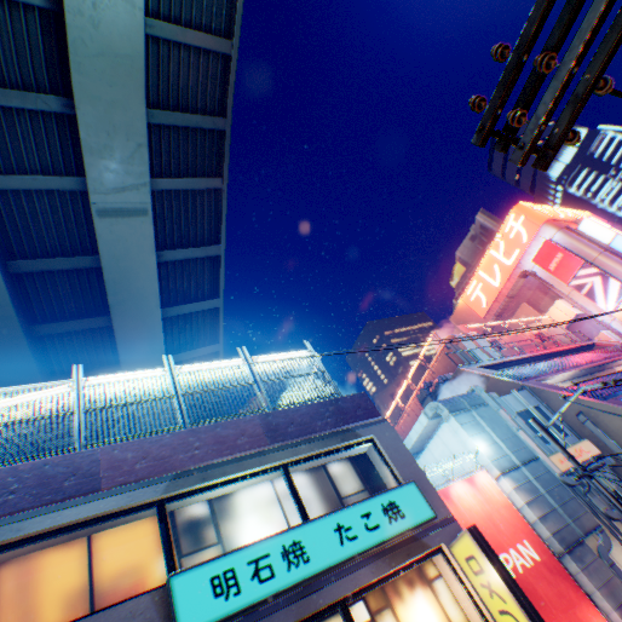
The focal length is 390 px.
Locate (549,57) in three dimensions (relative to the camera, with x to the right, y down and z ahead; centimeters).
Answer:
(163, -172, 256)

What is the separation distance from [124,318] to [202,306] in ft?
14.1

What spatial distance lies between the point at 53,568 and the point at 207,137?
15.5 meters

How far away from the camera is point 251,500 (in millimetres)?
8956

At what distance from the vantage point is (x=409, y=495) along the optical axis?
30.3ft

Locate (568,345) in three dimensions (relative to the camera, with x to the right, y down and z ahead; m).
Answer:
(20.21, 2.73, 29.26)

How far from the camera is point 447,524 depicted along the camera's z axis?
893cm

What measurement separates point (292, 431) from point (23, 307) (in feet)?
48.2

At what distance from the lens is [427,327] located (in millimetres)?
75603

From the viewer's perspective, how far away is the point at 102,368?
2180 centimetres

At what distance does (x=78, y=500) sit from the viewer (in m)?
7.56

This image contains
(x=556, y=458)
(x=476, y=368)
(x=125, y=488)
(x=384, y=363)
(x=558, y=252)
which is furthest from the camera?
(x=384, y=363)

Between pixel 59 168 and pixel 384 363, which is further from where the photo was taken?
pixel 384 363

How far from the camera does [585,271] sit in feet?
113

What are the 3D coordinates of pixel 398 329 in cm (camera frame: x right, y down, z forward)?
(1825, 394, 7876)

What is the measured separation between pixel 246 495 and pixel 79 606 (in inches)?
134

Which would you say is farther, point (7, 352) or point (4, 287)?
point (7, 352)

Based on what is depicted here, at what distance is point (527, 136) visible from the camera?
2710 millimetres

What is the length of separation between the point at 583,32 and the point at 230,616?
8631 millimetres

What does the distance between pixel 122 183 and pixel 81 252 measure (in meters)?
4.40

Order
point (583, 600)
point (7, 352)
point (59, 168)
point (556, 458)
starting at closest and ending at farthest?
point (583, 600) → point (556, 458) → point (59, 168) → point (7, 352)

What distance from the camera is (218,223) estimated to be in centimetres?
1974

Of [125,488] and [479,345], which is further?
[479,345]
